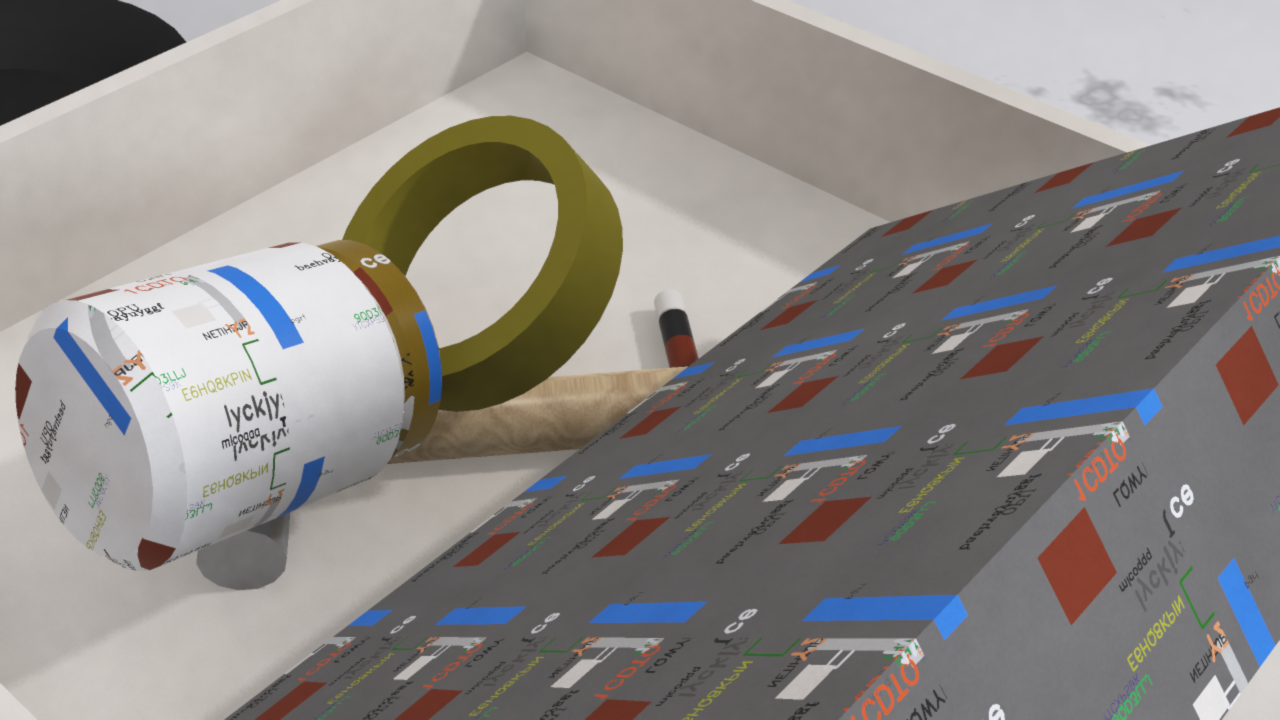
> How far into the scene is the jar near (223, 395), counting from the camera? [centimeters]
40.2
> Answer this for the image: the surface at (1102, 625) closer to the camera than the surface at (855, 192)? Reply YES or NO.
YES
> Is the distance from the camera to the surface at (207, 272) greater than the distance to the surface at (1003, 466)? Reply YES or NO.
YES
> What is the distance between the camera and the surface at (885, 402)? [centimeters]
35.4
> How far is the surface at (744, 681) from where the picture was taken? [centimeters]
25.6
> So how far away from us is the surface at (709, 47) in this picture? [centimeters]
65.0
